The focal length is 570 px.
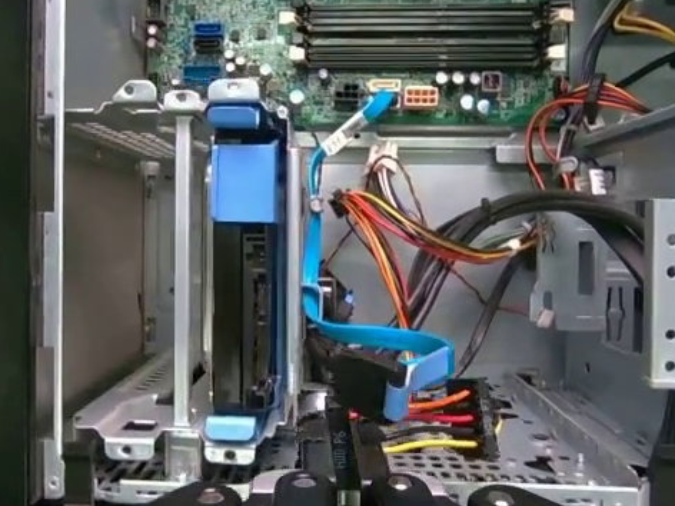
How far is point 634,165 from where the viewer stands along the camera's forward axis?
0.26 meters

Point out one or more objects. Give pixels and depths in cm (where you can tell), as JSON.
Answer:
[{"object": "blue flat cable", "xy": [316, 252]}, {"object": "disk", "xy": [252, 310], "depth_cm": 19.6}]

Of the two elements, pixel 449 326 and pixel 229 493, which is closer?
pixel 229 493

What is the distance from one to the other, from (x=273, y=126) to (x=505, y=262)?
196 millimetres

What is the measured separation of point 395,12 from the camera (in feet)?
1.05

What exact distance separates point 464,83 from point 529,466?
20.4cm

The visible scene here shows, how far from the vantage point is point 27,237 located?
0.17 meters

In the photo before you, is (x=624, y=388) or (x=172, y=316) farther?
(x=172, y=316)

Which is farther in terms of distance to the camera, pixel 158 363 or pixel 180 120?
pixel 158 363

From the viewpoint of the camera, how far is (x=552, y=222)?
289 millimetres

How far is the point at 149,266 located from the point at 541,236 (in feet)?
0.73

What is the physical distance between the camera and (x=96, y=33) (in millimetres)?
261

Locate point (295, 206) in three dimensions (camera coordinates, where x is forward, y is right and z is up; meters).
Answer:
(0.200, -0.015, 0.017)

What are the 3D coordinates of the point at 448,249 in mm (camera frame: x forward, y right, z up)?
(270, 51, 2)

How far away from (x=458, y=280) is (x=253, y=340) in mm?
179

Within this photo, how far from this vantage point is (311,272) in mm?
263

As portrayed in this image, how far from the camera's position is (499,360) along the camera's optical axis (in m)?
0.35

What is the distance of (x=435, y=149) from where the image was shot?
0.34 meters
